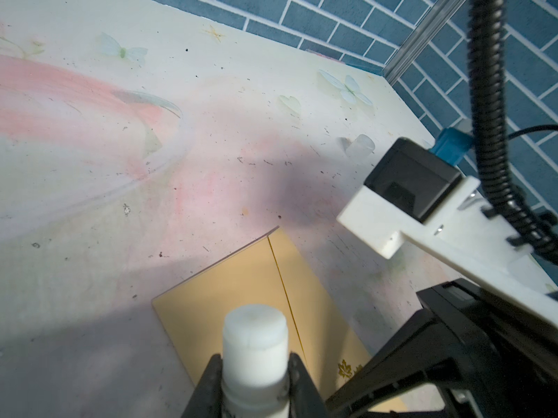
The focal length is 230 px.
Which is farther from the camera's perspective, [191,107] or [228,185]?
[191,107]

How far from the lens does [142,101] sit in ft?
0.66

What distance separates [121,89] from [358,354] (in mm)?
275

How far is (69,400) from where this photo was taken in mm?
86

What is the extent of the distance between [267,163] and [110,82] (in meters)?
0.15

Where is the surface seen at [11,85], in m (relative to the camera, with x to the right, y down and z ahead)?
(-0.185, -0.081, 0.149)

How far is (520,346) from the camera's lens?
0.10 meters

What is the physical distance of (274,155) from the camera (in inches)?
9.84

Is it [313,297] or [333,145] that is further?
[333,145]

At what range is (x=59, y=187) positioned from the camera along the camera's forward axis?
0.425 feet

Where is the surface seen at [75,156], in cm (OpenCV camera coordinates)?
(-13.6, -3.3, 14.5)

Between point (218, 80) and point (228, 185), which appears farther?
point (218, 80)

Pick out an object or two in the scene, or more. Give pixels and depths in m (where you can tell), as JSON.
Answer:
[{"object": "white glue stick", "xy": [255, 326], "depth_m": 0.073}, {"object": "gold sticker", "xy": [348, 369]}]

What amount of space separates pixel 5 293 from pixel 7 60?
167mm

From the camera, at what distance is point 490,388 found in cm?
9.5

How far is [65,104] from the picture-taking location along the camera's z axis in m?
0.16

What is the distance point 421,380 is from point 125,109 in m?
0.25

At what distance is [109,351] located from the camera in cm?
10.1
